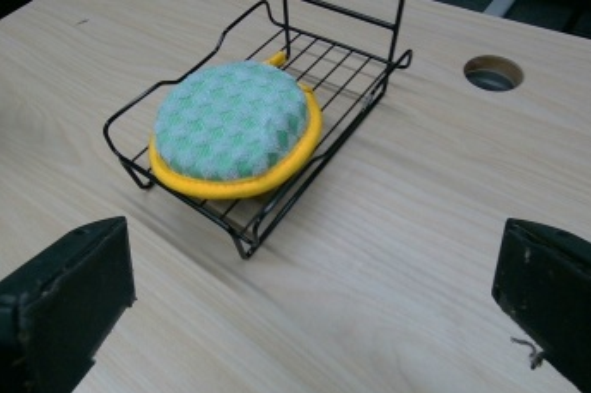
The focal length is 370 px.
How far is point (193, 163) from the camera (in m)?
0.230
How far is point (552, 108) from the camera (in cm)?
30.2
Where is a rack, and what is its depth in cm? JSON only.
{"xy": [344, 71], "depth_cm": 35.4}
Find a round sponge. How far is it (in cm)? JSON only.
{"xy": [232, 141], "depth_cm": 23.1}
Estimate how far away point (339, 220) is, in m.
0.266
